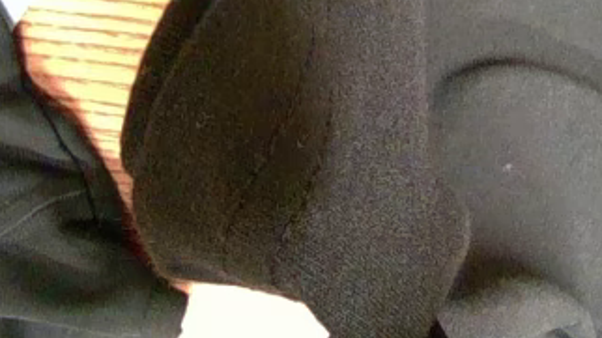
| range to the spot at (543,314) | 28 centimetres. |
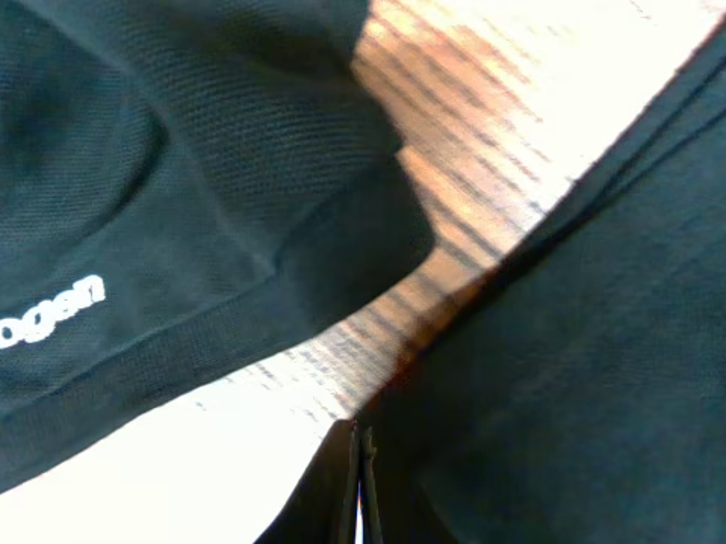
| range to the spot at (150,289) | 11 centimetres. |
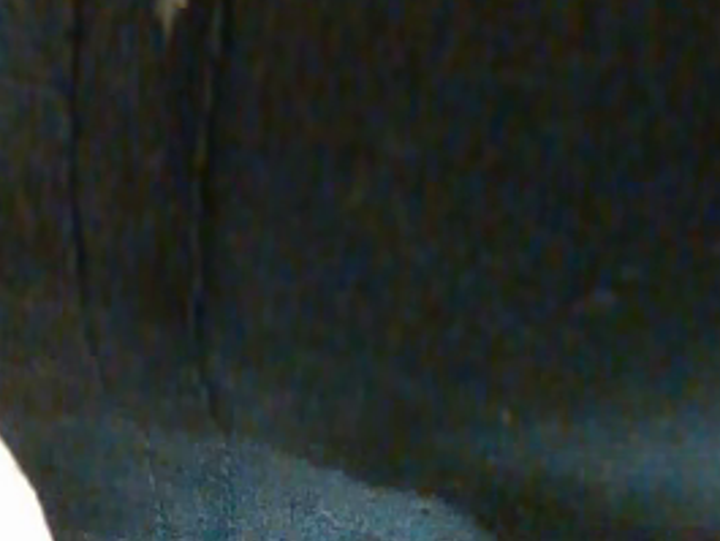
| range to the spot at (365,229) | 7 centimetres. |
